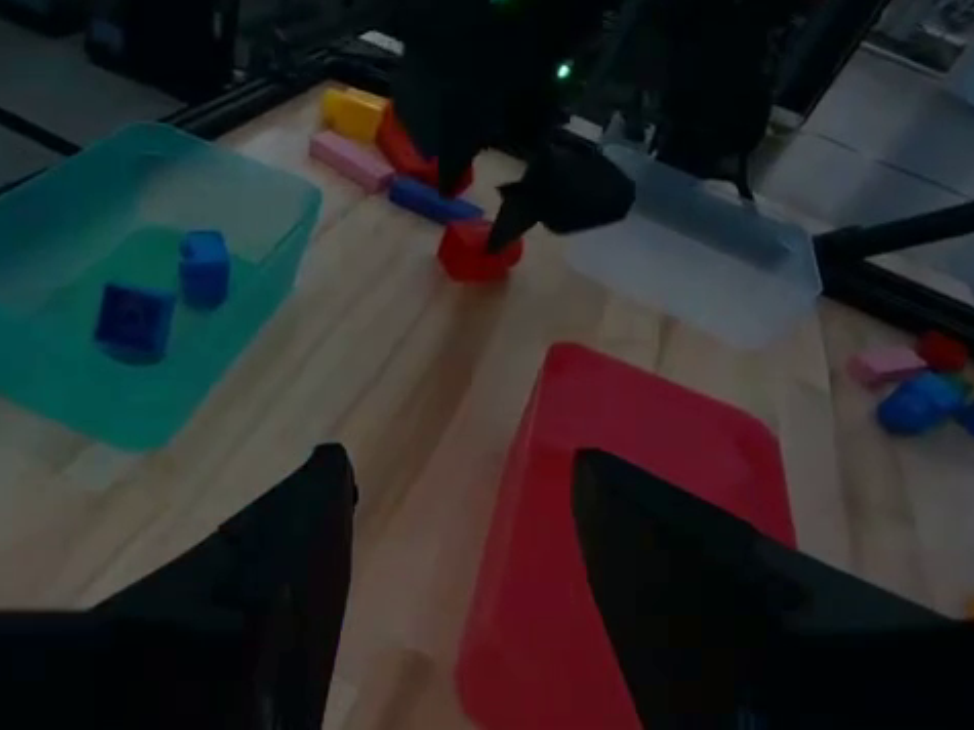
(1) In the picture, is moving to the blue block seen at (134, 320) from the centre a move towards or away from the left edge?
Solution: Towards
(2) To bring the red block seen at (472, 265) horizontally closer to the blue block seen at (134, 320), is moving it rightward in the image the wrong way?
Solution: Yes
